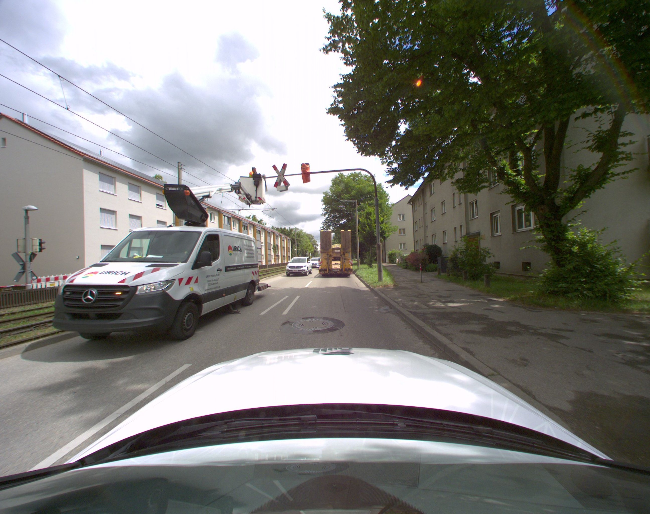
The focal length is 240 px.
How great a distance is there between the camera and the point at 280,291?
10.9m

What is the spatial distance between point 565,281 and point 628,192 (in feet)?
16.0

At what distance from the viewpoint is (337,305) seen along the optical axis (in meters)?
7.68

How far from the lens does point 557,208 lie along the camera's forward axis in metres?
6.48

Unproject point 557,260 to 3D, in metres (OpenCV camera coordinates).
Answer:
(6.21, 0.13, 6.63)

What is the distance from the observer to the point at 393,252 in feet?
125

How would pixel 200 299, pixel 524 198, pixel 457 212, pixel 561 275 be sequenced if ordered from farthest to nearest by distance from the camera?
1. pixel 457 212
2. pixel 524 198
3. pixel 561 275
4. pixel 200 299

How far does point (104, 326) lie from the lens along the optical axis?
3702 millimetres

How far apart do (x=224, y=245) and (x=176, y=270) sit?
5.94 ft

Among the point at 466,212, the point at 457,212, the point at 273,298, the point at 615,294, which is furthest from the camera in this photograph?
the point at 457,212

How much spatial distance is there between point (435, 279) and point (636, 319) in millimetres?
8145

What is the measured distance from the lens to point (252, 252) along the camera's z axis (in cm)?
811

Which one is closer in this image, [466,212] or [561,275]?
[561,275]

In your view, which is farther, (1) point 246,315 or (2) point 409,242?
(2) point 409,242

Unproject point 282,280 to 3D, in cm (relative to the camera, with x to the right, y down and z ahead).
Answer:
(-311, 163, 1626)

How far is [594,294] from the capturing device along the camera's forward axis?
5797 mm

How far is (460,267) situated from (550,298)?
17.7 feet

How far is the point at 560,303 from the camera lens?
5.71 m

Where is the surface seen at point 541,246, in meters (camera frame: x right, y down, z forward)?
(5.99, -0.25, 6.86)

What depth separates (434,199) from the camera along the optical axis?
2391 centimetres

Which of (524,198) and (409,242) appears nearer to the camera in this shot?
(524,198)

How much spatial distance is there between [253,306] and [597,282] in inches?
352

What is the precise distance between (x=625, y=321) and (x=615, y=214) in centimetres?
609
